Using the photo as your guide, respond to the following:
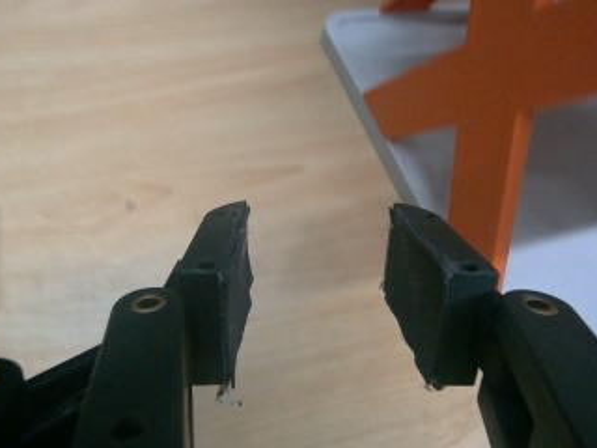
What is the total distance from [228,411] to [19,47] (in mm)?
249

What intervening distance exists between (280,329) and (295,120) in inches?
4.99

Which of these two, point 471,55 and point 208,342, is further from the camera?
point 471,55

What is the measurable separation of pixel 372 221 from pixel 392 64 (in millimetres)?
121

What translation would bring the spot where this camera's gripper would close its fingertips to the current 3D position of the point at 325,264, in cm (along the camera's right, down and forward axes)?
(0.8, 1.2, 8.4)

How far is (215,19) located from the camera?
11.07 inches

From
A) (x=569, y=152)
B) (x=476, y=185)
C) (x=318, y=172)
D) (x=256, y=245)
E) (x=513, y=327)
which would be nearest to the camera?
(x=513, y=327)

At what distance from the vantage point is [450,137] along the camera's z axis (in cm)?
24.1

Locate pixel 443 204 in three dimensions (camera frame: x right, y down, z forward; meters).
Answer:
(0.075, -0.010, 0.213)

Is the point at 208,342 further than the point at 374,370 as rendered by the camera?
No

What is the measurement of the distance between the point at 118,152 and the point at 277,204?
9.0cm

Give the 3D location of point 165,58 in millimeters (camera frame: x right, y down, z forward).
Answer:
(-85, -106, 255)

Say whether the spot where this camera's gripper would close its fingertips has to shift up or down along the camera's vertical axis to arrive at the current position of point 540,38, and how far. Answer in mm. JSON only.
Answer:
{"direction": "up", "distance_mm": 66}

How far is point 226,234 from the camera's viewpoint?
3.52 inches

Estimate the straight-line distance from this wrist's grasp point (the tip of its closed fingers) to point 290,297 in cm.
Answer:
7.8

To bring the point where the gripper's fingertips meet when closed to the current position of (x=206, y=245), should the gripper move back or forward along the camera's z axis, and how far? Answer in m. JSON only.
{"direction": "back", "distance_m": 0.030}

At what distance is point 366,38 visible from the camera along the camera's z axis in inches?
11.01

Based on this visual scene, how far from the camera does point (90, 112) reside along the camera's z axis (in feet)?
0.74

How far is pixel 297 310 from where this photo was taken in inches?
7.25

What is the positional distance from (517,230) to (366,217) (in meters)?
0.08

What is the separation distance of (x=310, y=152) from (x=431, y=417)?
14.5cm

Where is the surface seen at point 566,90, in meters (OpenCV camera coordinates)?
(0.081, -0.041, 0.126)

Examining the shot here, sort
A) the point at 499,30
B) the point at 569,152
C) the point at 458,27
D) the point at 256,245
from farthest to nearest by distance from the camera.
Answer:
1. the point at 458,27
2. the point at 569,152
3. the point at 256,245
4. the point at 499,30

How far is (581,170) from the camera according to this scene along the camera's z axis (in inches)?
9.64

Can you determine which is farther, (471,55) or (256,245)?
(256,245)

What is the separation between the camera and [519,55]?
13.8cm

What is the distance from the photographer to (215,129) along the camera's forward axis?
23.1 cm
